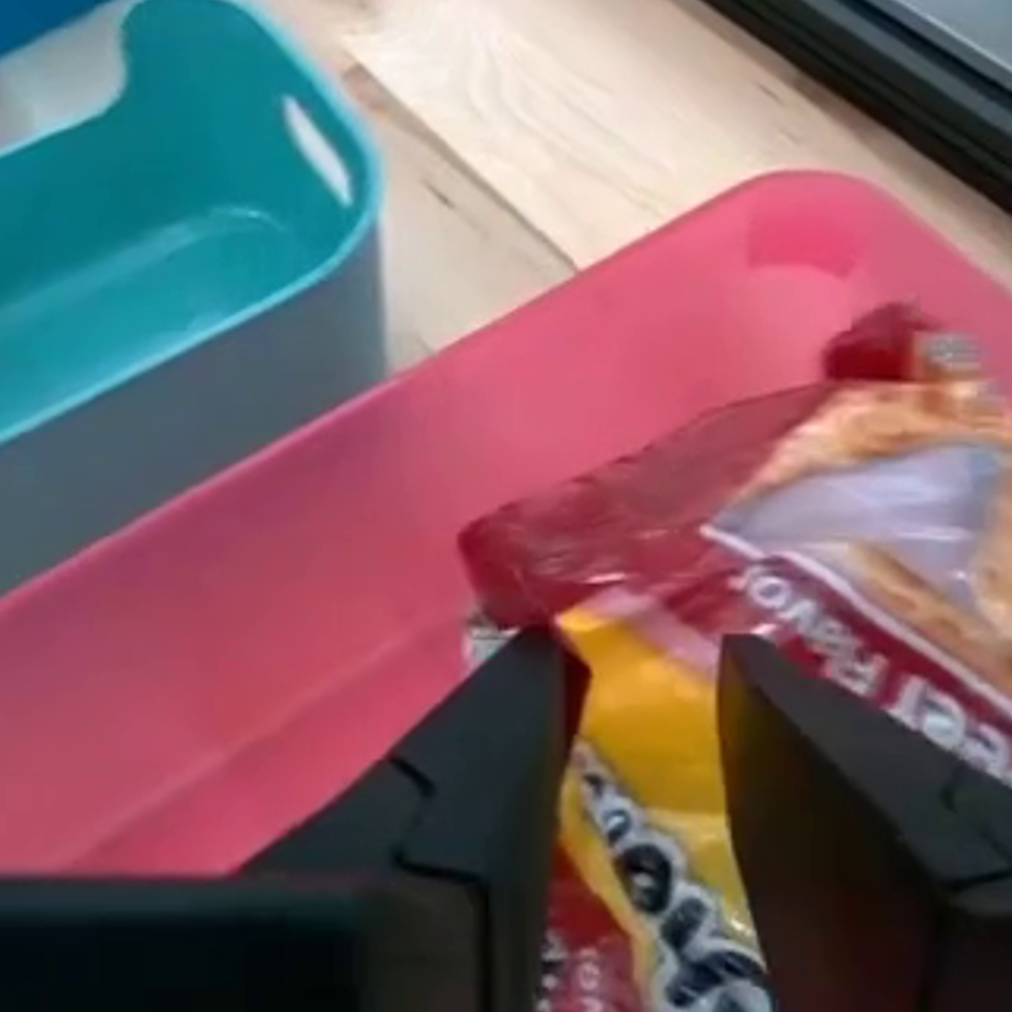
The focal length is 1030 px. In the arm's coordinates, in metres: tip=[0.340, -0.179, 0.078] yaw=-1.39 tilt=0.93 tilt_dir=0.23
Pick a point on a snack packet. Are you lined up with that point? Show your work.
Snack packet: pixel (959, 638)
Where the gripper would land if it went straight down: (649, 688)
Gap right in the picture ~ 0.037 m
Gap up in the picture ~ 0.007 m
Picture right, in the arm's axes = (cos(yaw), sin(yaw)) = (cos(-1.39), sin(-1.39)) = (0.180, -0.984)
Picture up, in the arm's axes = (-sin(yaw), cos(yaw)) = (0.984, 0.180)
Move = gap right * picture right + gap up * picture up = 0.037 * (0.180, -0.984) + 0.007 * (0.984, 0.180) = (0.014, -0.035) m
Goal = tip + move = (0.340, -0.179) + (0.014, -0.035) = (0.354, -0.214) m
Distance to move = sqrt(0.014**2 + (-0.035)**2) = 0.038 m
Lined up (within 0.02 m)? 0.038 >= 0.02, so no
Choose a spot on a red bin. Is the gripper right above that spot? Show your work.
Red bin: pixel (143, 720)
Where the gripper would land if it went straight down: (649, 688)
Gap right in the picture ~ -0.087 m
Gap up in the picture ~ 0.022 m (measured parallel to the ground, though from here the point appears below the landing spot)
Picture right, in the arm's axes = (cos(yaw), sin(yaw)) = (cos(-1.39), sin(-1.39)) = (0.180, -0.984)
Picture up, in the arm's axes = (-sin(yaw), cos(yaw)) = (0.984, 0.180)
Move = gap right * picture right + gap up * picture up = -0.087 * (0.180, -0.984) + 0.022 * (0.984, 0.180) = (0.006, 0.090) m
Goal = tip + move = (0.340, -0.179) + (0.006, 0.090) = (0.346, -0.089) m
Distance to move = sqrt(0.006**2 + 0.090**2) = 0.090 m
Lined up (within 0.02 m)? 0.090 >= 0.02, so no
